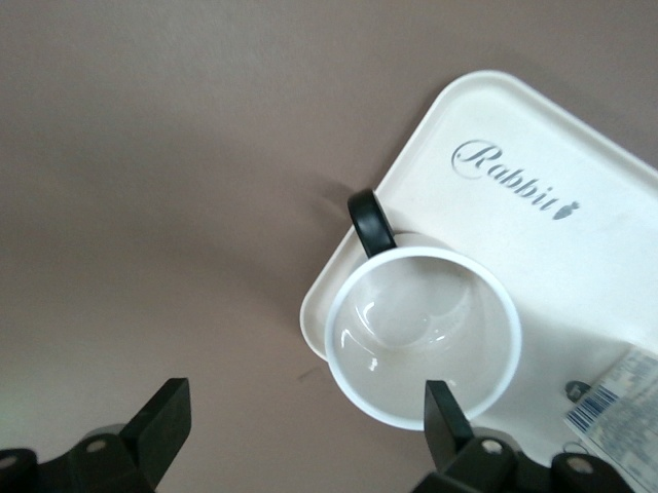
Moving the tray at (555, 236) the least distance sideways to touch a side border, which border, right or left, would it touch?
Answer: right
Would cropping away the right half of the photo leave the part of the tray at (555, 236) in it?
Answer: no
